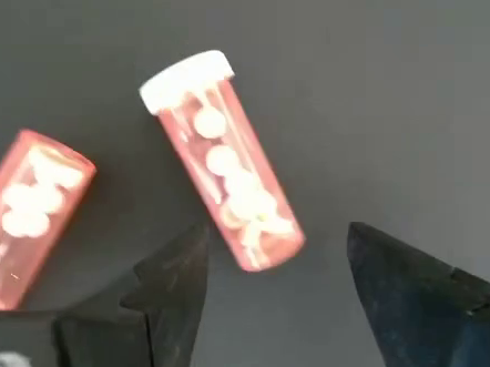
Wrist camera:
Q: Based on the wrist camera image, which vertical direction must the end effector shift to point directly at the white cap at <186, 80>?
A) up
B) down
A
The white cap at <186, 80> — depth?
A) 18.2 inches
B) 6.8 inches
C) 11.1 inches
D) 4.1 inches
D
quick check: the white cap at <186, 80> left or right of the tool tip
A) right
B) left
B
